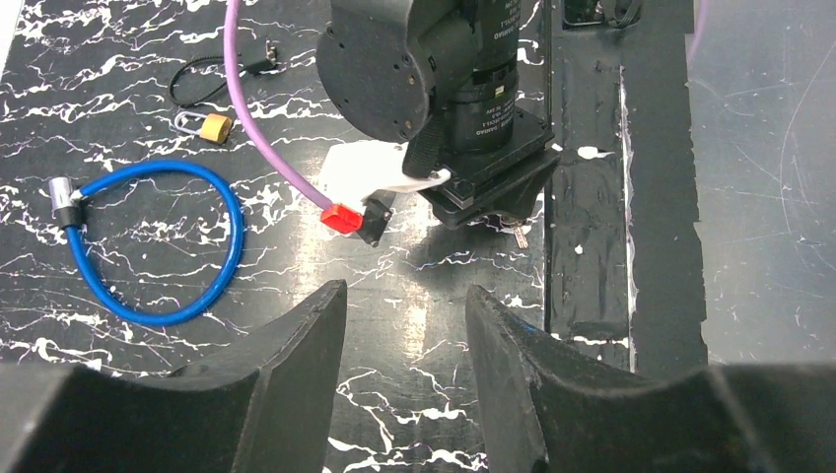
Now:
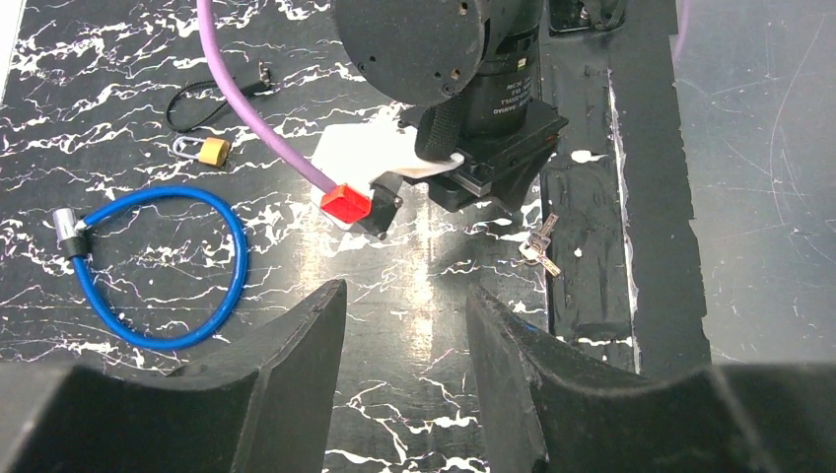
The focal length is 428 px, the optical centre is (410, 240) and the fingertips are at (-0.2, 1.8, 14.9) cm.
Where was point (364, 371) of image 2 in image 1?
[354, 357]
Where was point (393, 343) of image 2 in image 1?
[386, 331]
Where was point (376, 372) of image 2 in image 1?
[366, 360]
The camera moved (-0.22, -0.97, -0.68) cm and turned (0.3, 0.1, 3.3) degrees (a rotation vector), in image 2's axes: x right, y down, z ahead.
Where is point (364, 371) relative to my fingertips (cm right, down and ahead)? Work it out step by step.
Same point in image 1: (354, 357)
Lens distortion: small
With the camera's turn undone = (354, 357) rotated by (-0.3, -0.1, -3.3) degrees = (360, 362)
Disparity in y = 362 - 371 = -9 px, too small to triangulate
Estimated depth: about 39.0 cm
Right of the camera = (x - centre x) * depth / focal length = (364 - 410) * 39.0 / 428 = -4.2 cm
Down from the camera = (y - centre y) * depth / focal length = (371 - 240) * 39.0 / 428 = 11.9 cm
From the fingertips = (right, down, depth) - fingertips = (-4.2, 11.9, 39.0) - (-0.2, 1.8, 14.9) = (-4.0, 10.1, 24.1) cm
Between the fingers? no
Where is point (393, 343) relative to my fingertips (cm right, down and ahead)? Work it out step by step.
Same point in image 1: (386, 331)
Lens distortion: small
With the camera's turn undone = (386, 331) rotated by (-0.3, -0.1, -3.3) degrees = (391, 335)
Disparity in y = 335 - 343 = -8 px, too small to triangulate
Estimated depth: about 39.0 cm
Right of the camera = (x - centre x) * depth / focal length = (393 - 410) * 39.0 / 428 = -1.5 cm
Down from the camera = (y - centre y) * depth / focal length = (343 - 240) * 39.0 / 428 = 9.4 cm
From the fingertips = (right, down, depth) - fingertips = (-1.5, 9.4, 39.0) - (-0.2, 1.8, 14.9) = (-1.3, 7.6, 24.1) cm
Between the fingers? no
